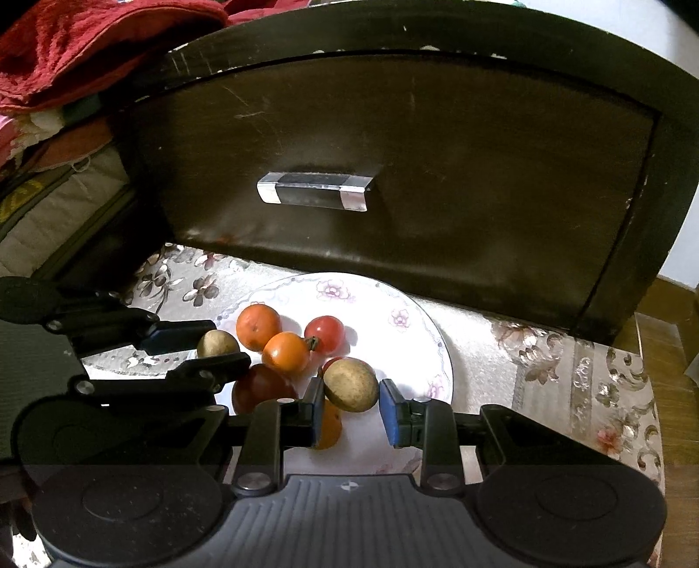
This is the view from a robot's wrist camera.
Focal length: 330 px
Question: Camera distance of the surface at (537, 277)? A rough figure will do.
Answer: 0.22 m

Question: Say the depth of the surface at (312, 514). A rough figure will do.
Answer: 0.05 m

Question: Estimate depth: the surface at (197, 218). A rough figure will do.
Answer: 0.32 m

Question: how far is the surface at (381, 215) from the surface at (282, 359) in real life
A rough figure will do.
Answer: 0.13 m

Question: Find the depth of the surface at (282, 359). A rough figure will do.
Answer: 0.21 m

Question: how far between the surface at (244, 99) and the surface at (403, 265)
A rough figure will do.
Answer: 0.18 m

